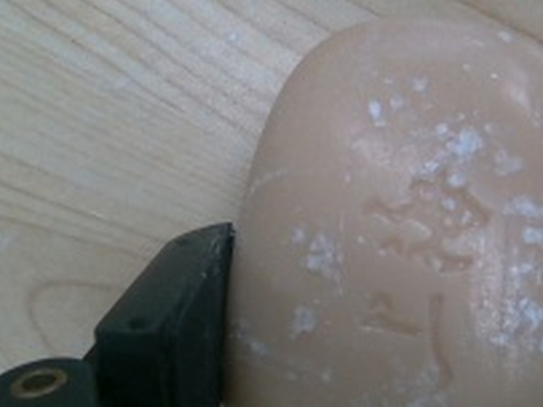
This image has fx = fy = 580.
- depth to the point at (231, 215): 113 millimeters
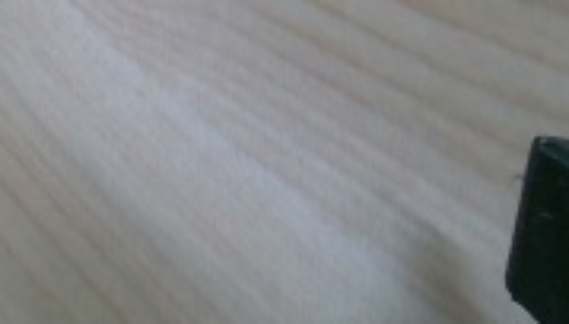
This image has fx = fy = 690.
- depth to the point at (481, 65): 136 millimeters
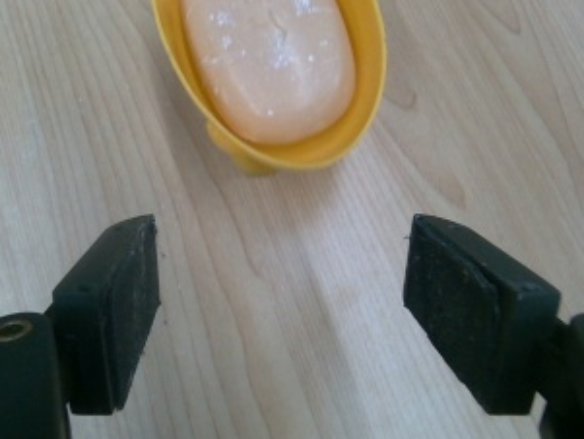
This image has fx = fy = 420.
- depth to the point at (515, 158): 198 millimeters
